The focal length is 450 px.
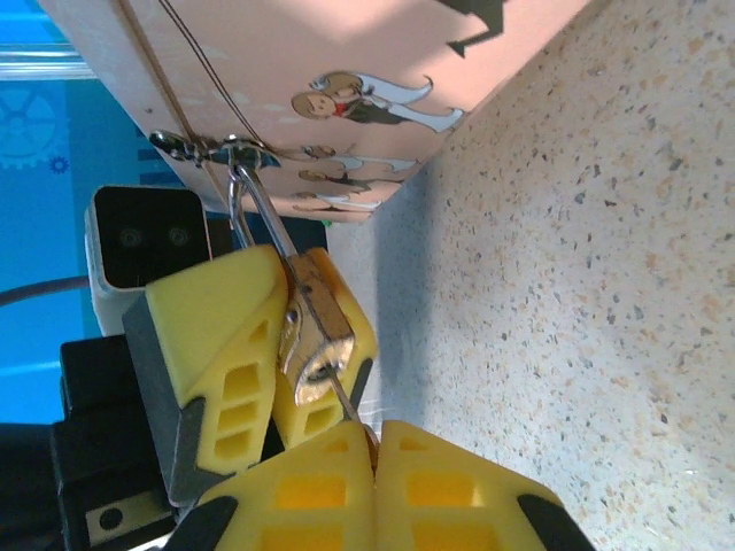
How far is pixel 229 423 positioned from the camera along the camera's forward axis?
11.7cm

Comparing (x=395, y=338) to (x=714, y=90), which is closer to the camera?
(x=714, y=90)

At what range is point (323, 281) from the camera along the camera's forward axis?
0.352 ft

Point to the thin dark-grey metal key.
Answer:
[348, 404]

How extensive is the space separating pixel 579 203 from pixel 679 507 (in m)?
0.080

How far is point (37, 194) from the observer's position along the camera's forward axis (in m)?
0.736

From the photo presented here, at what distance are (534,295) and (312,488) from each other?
0.110 metres

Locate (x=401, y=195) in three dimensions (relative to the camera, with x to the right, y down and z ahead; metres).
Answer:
(0.021, -0.056, 0.299)

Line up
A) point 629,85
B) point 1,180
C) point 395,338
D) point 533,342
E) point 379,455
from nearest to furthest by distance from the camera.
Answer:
point 379,455 < point 629,85 < point 533,342 < point 395,338 < point 1,180

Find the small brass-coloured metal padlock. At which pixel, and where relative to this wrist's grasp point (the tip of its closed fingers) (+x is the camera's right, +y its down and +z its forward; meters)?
(312, 327), offset (-0.014, -0.024, 0.008)

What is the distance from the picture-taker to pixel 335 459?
0.245 ft

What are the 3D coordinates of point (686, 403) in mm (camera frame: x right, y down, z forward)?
(71, 28, 100)

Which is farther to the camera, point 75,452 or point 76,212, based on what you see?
point 76,212

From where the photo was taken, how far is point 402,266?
31.9cm

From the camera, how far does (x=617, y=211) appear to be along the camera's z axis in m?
0.114

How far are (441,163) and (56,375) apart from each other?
2.464 ft

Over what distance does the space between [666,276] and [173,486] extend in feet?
0.433

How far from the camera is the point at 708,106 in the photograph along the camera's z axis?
88 mm

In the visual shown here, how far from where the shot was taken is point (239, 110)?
0.376 ft
